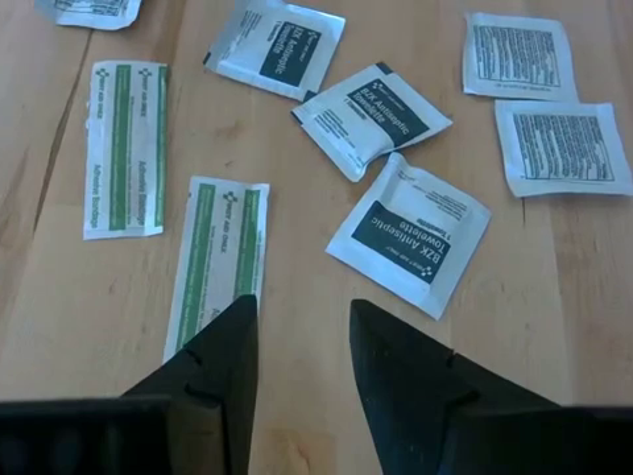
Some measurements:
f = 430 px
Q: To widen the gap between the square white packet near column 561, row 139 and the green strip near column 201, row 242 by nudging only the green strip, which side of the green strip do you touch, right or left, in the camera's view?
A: Right
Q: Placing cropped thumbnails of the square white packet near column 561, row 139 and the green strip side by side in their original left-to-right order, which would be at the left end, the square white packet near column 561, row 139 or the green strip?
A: The green strip
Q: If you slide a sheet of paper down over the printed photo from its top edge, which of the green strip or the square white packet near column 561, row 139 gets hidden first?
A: The square white packet
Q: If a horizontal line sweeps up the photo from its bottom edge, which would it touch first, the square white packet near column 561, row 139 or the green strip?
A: The green strip
